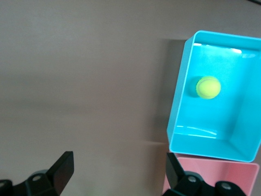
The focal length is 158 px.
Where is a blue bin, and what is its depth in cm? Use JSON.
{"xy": [179, 105], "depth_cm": 40.2}
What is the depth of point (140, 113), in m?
0.51
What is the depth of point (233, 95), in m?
0.49
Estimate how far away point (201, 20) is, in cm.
43.6
